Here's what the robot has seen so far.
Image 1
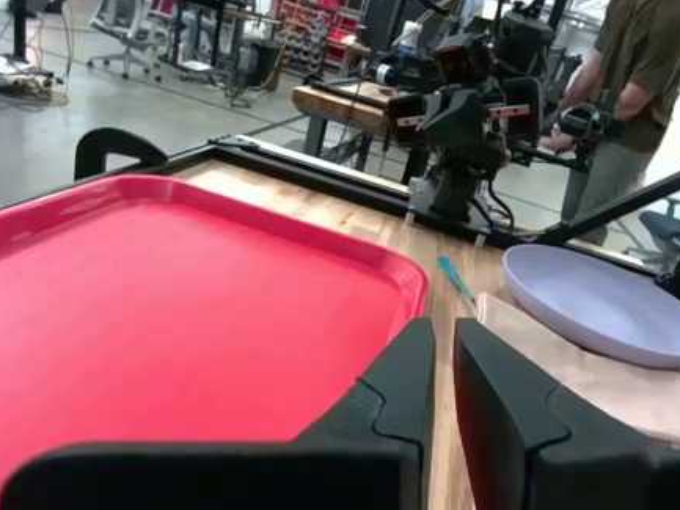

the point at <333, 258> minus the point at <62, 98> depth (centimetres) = -342.4
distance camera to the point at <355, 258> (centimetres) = 56.9
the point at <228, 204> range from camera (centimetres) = 59.4
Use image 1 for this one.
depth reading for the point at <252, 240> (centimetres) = 56.0
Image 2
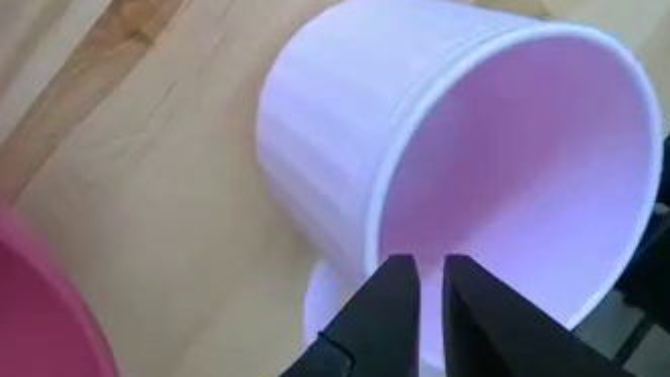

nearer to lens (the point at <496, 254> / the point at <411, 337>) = point at <411, 337>
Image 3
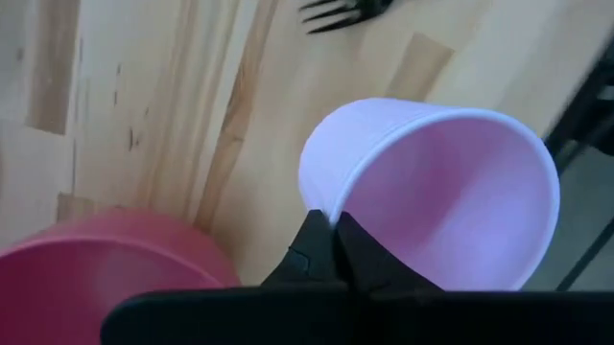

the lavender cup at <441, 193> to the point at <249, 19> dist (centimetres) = 14.5
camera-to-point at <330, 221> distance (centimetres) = 9.6
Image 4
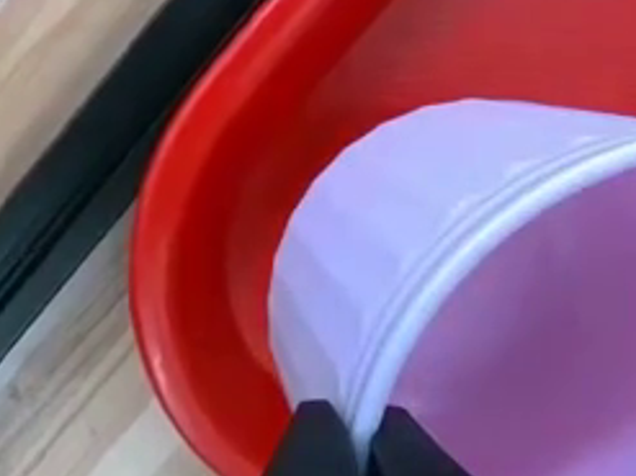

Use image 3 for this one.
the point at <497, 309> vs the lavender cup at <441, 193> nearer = point at <497, 309>
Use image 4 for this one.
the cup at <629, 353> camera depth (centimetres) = 16.0
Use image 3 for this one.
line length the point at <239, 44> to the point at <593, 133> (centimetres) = 25.8
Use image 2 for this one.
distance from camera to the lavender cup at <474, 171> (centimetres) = 22.0
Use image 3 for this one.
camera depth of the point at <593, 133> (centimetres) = 22.6
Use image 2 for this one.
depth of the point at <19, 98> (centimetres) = 18.3
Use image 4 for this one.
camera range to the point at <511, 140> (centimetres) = 11.9
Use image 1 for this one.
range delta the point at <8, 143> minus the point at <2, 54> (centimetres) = -89.5
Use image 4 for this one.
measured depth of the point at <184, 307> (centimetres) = 18.1
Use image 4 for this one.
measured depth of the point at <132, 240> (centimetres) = 17.3
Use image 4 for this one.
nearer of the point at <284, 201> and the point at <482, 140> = point at <482, 140>
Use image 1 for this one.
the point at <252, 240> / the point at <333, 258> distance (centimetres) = 8.9
